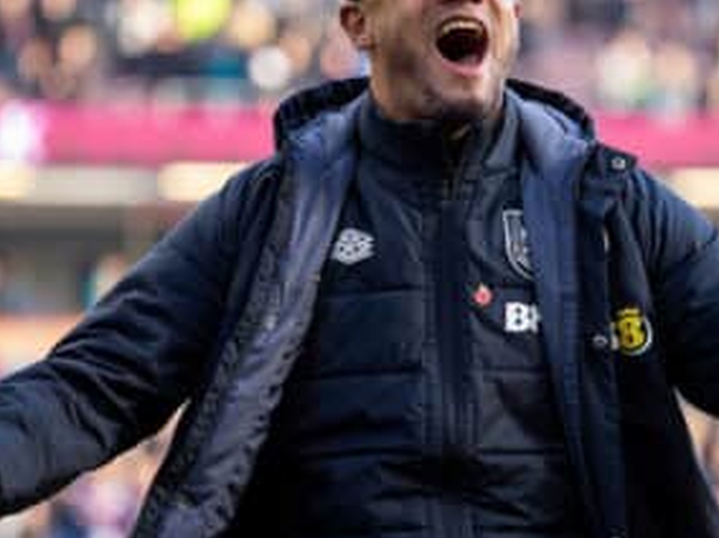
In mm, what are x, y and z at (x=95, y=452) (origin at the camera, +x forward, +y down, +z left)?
(5383, 308, 442)

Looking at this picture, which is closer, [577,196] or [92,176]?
[577,196]

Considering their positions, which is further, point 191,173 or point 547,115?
point 191,173

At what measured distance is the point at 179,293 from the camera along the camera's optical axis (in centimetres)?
550

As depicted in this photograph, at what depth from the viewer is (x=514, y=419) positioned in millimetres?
5286

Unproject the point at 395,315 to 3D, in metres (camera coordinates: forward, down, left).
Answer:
(5.36, 0.08, -0.06)

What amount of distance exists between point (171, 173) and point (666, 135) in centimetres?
483

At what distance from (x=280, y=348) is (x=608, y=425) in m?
0.55

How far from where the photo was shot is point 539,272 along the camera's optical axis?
537cm

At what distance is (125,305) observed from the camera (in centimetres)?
550

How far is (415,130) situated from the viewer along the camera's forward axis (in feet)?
18.2

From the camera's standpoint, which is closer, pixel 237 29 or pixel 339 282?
pixel 339 282

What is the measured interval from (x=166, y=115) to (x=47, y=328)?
95.3 inches

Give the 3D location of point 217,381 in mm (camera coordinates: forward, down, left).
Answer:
(5286, 186, 234)

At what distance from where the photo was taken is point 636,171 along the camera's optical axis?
5524 mm

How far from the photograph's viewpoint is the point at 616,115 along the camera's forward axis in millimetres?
31437

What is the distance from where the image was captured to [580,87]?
104 ft

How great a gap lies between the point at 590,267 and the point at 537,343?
161mm

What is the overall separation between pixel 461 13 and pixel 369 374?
63 cm

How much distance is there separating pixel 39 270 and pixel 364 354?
26.4 meters

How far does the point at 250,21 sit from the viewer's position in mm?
31152
